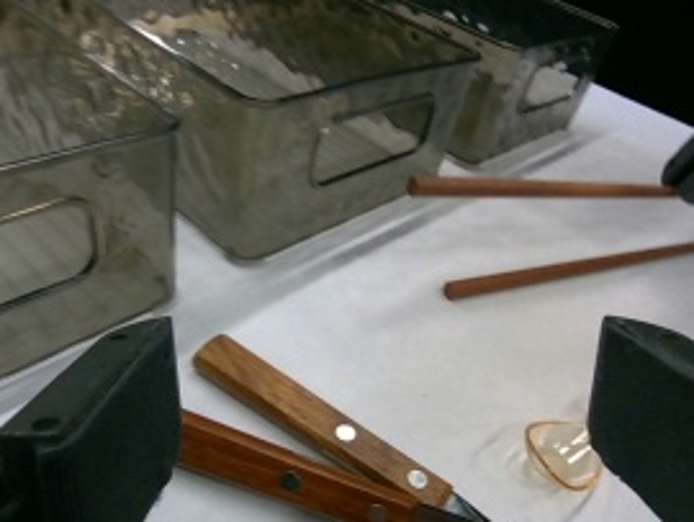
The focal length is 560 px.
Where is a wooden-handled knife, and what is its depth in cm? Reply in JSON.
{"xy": [312, 423], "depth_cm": 18.2}
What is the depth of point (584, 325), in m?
0.263
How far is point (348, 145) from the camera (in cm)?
26.5
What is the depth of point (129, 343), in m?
0.086
